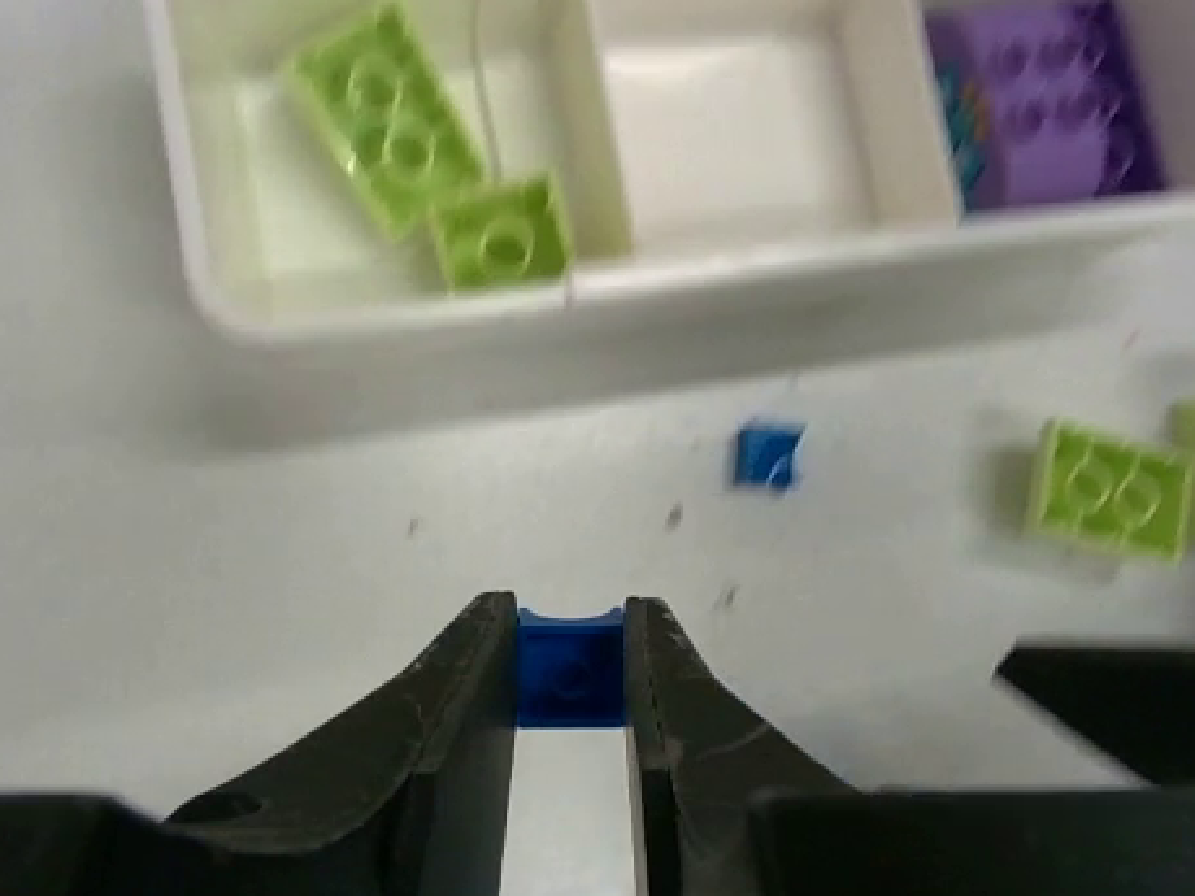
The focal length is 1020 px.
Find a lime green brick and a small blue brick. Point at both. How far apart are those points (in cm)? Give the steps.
Lime green brick: pixel (364, 84), depth ≈ 24.6 cm
Small blue brick: pixel (565, 655), depth ≈ 14.2 cm
Offset across the image ≈ 13.5 cm
Depth offset = 24.6 - 14.2 = 10.4 cm
Distance = √(offset across the image² + depth offset²) = √(13.5² + 10.4²) = 17.0 cm
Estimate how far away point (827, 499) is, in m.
0.290
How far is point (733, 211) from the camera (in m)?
0.288
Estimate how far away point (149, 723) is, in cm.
24.5
